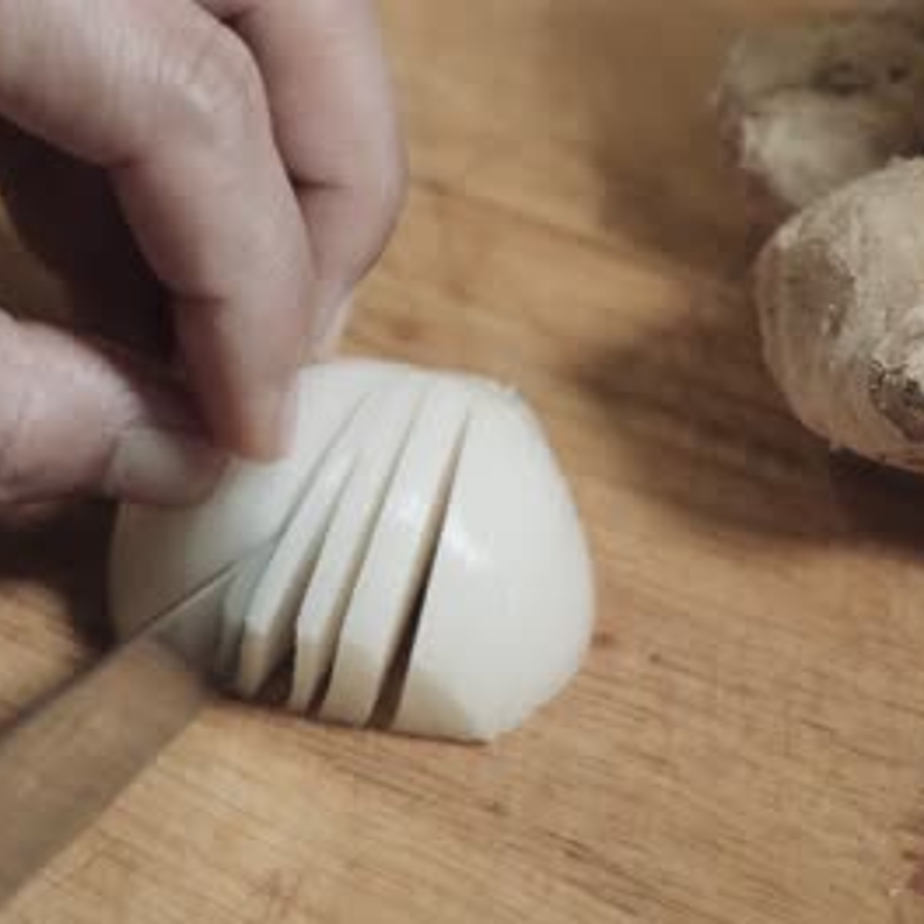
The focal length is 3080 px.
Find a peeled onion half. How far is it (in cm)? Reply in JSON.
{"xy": [383, 558], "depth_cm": 41.4}
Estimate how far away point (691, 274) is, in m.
0.491
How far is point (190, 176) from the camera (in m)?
0.391
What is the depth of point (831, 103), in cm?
48.2
